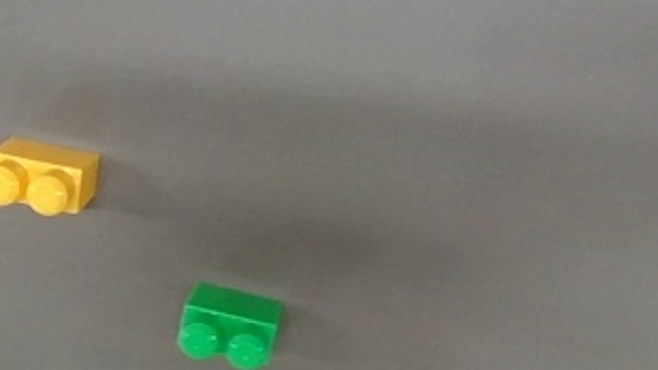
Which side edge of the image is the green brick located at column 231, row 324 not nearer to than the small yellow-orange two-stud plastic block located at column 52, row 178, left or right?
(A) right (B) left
B
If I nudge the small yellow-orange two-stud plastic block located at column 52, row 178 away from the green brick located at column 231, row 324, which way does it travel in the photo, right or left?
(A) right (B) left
B
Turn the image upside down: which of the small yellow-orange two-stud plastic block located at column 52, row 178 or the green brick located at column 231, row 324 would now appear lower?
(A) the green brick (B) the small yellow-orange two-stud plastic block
B
